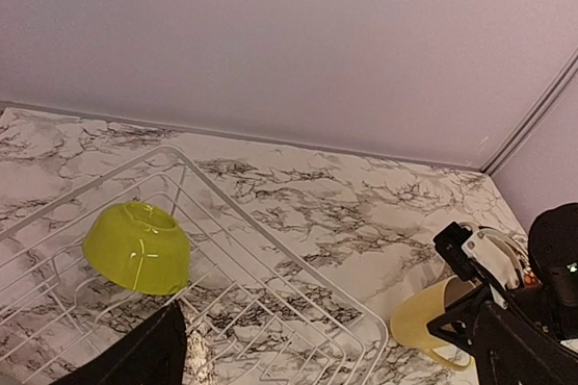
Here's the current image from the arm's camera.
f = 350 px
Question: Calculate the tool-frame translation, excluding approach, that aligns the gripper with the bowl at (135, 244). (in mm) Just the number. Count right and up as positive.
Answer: (-165, -99)

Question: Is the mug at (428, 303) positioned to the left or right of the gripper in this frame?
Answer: right

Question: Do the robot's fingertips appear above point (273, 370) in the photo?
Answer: yes

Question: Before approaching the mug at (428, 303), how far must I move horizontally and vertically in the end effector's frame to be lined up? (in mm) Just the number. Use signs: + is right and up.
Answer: (119, -236)

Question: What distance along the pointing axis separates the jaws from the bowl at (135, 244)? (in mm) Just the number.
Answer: 142

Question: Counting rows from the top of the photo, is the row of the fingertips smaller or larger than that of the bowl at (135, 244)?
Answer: larger

